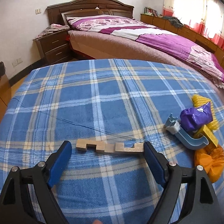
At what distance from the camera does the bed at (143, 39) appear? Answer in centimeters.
67.2

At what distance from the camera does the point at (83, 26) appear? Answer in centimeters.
101.7

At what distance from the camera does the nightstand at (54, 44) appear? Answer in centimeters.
103.3

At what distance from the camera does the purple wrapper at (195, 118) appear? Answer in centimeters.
11.8

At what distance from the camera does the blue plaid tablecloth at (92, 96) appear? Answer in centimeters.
16.6

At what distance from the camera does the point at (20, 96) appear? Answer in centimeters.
16.0

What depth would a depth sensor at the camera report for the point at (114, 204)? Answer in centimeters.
7.9

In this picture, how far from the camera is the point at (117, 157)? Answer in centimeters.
11.2

